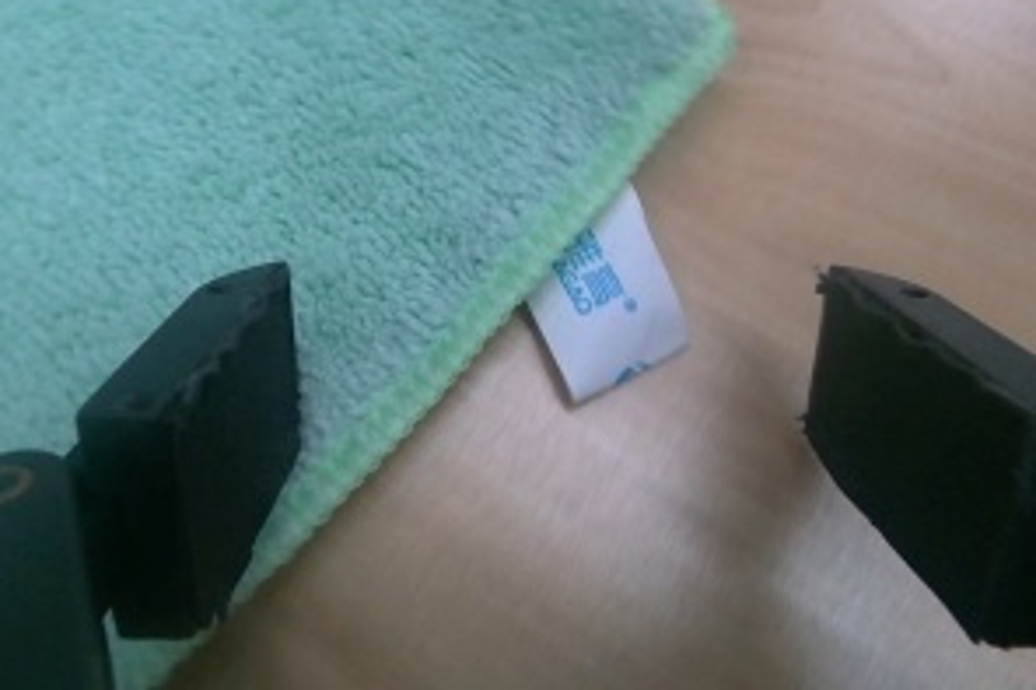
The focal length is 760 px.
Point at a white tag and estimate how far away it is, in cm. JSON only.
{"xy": [607, 306], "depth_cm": 9.6}
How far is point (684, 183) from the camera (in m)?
0.122
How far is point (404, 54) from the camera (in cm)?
10.9
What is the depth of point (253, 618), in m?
0.096
